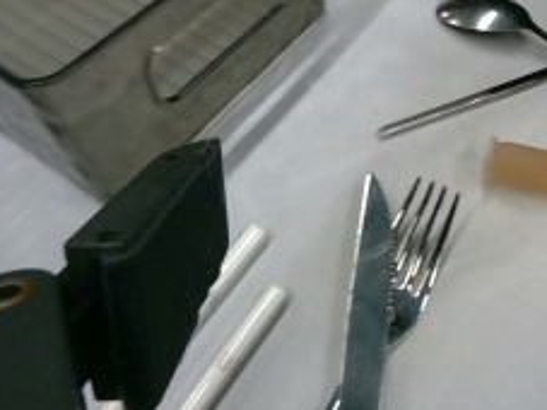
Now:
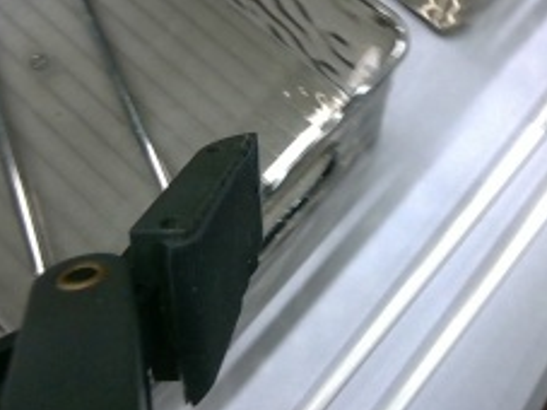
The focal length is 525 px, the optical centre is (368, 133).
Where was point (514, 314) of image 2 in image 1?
out of view
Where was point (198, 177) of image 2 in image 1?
on the gripper
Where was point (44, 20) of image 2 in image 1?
out of view
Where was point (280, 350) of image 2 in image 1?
out of view
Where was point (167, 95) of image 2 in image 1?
out of view
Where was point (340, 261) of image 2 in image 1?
out of view
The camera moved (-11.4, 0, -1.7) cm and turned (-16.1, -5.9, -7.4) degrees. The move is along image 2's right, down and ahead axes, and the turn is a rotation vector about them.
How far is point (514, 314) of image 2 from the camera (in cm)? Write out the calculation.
Match in image 1: out of view, so can't triangulate
Depth by eye ≈ 19.7 cm
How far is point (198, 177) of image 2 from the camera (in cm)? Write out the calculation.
Match in image 1: it moves with the camera, so can't triangulate
Depth by eye ≈ 8.3 cm
